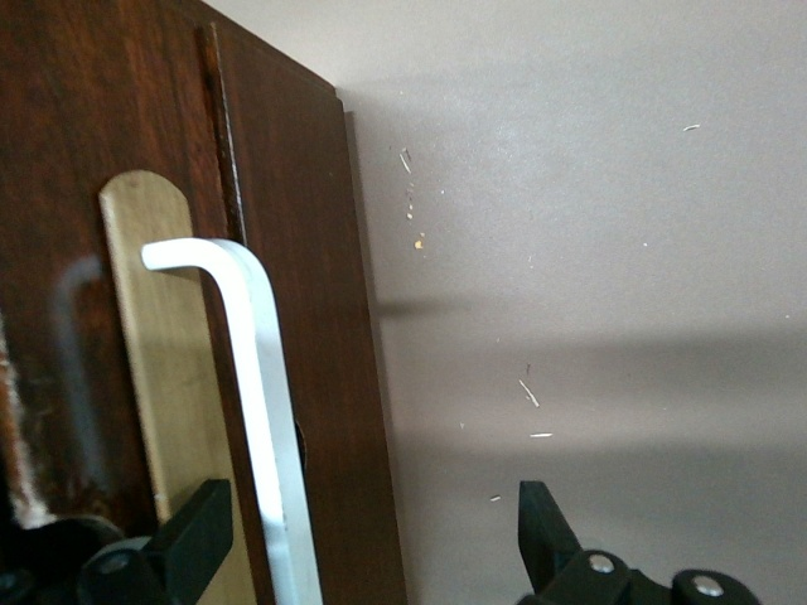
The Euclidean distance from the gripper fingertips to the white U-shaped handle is 3.4 in.
